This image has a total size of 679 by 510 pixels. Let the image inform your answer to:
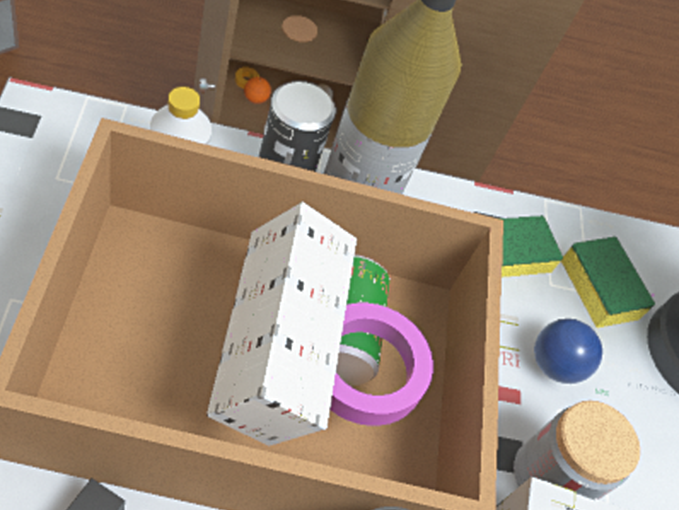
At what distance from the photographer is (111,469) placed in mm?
693

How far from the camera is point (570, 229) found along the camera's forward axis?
1.016 meters

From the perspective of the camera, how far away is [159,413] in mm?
766

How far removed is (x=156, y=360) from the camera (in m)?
0.795

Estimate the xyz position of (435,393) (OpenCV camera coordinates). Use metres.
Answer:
(0.095, 0.137, 0.846)

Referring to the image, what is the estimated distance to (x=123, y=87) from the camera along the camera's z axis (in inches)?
87.46

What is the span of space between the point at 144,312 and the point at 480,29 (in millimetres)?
1303

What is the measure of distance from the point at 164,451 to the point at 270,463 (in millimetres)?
82

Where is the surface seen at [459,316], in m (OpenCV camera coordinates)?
(0.120, 0.062, 0.856)

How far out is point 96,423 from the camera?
628 millimetres

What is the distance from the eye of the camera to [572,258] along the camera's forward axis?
0.961m

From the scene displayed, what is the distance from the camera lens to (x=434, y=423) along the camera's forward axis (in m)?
0.827

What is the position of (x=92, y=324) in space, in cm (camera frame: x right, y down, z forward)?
(-23.6, 6.7, 80.0)

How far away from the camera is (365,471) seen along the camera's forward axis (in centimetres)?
78.3
